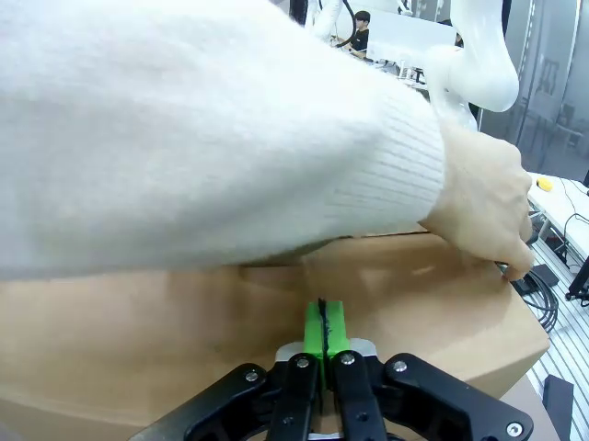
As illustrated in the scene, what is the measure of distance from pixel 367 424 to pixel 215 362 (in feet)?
0.290

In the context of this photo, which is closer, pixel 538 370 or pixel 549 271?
pixel 538 370

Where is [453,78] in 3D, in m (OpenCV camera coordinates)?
(0.318, -0.288, 0.561)

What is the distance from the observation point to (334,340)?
0.114 metres

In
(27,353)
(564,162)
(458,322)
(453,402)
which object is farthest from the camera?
(564,162)

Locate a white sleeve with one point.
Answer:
(185, 138)

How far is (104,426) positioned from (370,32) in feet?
7.884

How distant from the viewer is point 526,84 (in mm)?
2456

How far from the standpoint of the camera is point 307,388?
0.087 meters

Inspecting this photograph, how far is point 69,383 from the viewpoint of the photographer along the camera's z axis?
11.7 centimetres

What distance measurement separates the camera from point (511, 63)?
48.4cm

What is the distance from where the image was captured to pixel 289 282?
186mm

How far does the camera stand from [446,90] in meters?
0.600

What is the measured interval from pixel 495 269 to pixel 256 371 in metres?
0.193

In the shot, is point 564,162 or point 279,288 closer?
point 279,288

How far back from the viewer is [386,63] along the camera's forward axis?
2.076 m

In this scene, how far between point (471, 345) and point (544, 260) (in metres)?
0.711

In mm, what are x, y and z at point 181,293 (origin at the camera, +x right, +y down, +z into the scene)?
(-60, 38, 172)
